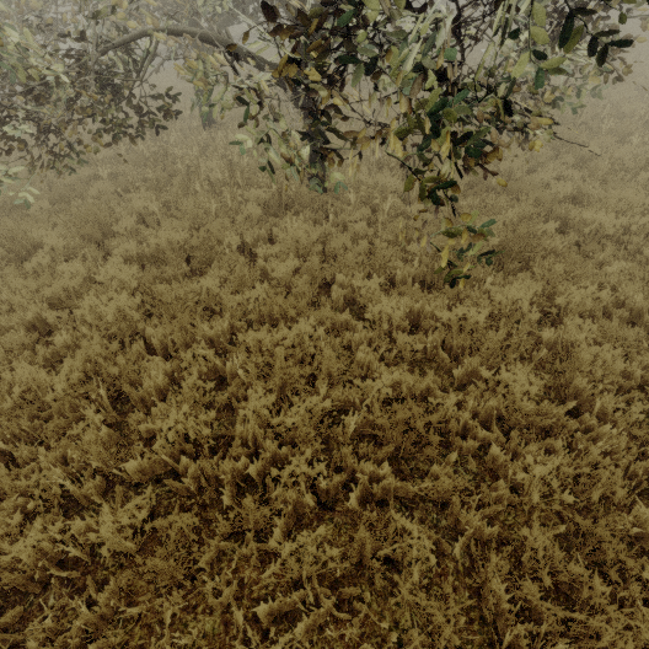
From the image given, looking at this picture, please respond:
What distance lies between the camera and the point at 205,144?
11529mm

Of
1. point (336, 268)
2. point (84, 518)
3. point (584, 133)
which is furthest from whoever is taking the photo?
point (584, 133)

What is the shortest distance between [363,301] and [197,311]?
2.50m

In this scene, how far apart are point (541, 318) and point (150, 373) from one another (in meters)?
5.32

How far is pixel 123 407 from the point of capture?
4.62 meters

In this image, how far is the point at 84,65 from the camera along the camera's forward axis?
5.82m

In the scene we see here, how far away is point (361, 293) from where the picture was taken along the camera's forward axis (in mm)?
5711

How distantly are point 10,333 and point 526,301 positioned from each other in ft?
22.4

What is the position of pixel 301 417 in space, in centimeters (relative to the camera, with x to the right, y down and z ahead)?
(-23, 92, 379)

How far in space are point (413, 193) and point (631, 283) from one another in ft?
14.0

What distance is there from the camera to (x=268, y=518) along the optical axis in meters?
3.43

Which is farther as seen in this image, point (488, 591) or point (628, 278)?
point (628, 278)

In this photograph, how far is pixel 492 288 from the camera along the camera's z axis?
5677 mm

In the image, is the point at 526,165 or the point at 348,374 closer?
the point at 348,374

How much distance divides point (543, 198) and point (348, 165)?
4.37 m

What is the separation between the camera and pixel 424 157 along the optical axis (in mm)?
2881

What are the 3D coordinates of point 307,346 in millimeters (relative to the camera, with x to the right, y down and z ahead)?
(-212, 278, 4808)

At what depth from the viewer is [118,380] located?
4.68 metres

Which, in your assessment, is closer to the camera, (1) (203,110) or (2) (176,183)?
(1) (203,110)

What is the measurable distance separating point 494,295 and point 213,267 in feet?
14.5

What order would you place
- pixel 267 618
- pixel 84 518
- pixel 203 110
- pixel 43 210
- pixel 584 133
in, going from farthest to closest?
1. pixel 584 133
2. pixel 43 210
3. pixel 203 110
4. pixel 84 518
5. pixel 267 618

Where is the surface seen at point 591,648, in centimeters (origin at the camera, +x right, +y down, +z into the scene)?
(180, 220, 260)

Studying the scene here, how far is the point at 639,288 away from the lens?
18.7ft
